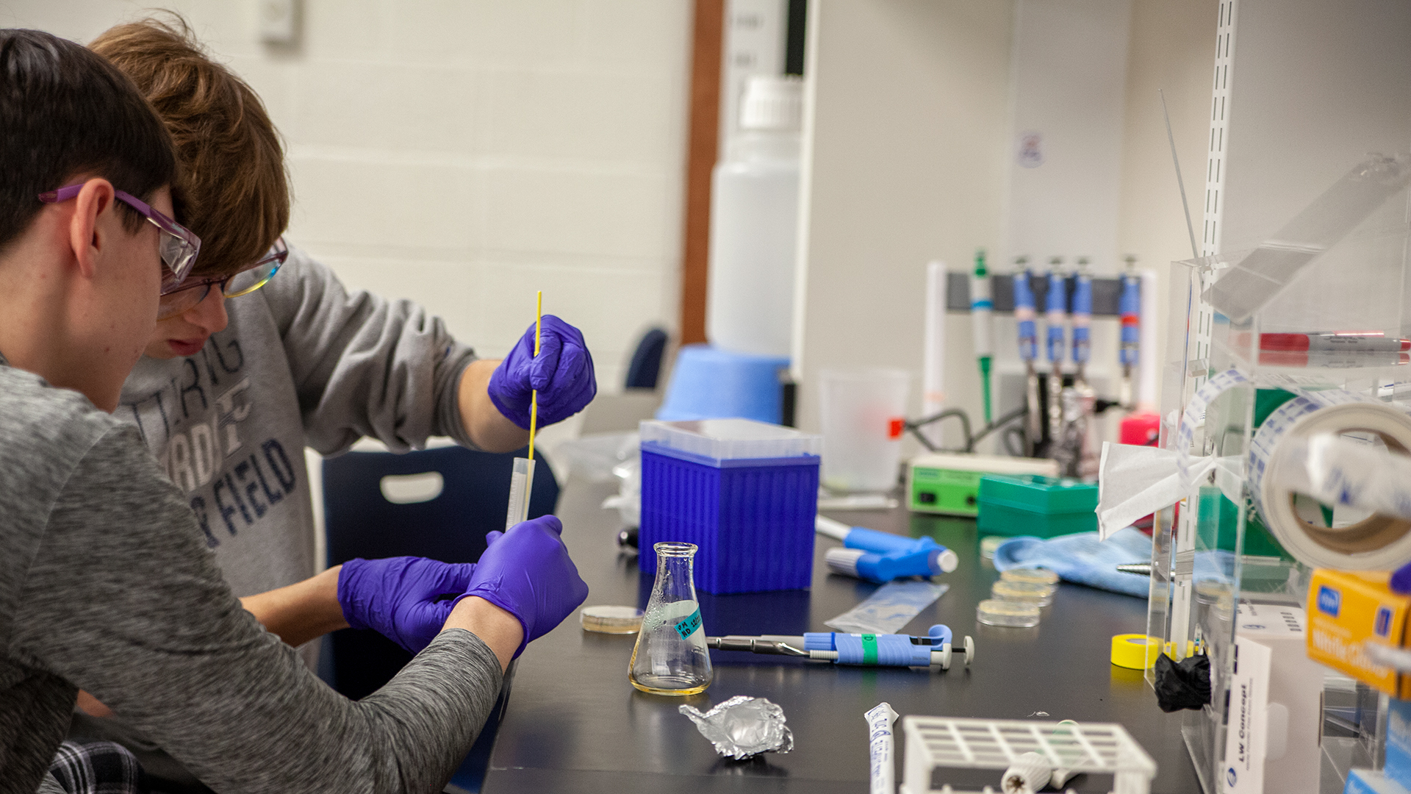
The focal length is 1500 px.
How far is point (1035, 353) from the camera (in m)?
2.09
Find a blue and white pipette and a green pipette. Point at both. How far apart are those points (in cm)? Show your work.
Blue and white pipette: pixel (855, 649), depth ≈ 129.6 cm
Green pipette: pixel (982, 326), depth ≈ 214.5 cm
Offset across the image ≈ 41.4 cm
Depth offset = 214.5 − 129.6 = 84.9 cm
Distance = √(offset across the image² + depth offset²) = √(41.4² + 84.9²) = 94.5 cm
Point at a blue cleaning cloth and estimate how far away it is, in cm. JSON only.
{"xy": [1102, 559], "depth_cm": 161.8}
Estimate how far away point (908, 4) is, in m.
2.27
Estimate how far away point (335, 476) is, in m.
1.88
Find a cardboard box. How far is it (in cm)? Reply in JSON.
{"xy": [1273, 703], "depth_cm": 104.3}
